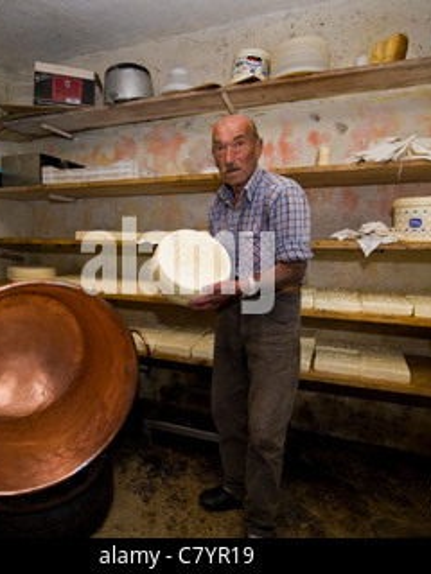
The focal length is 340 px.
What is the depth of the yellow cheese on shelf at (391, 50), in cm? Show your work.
Opposite edges: (368, 52), (409, 45)
Real size ≈ 25.7 cm
Apparent size = sqrt((409 - 368)^2 + (52 - 45)^2) = 42 px
Depth = focal length * real size / apparent size = 340 * 25.7 / 42 = 208.0 cm
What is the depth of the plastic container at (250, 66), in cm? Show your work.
Opposite edges: (232, 66), (269, 66)
Real size ≈ 25.9 cm
Apparent size = 269 - 232 = 37 px
Depth = focal length * real size / apparent size = 340 * 25.9 / 37 = 238.0 cm
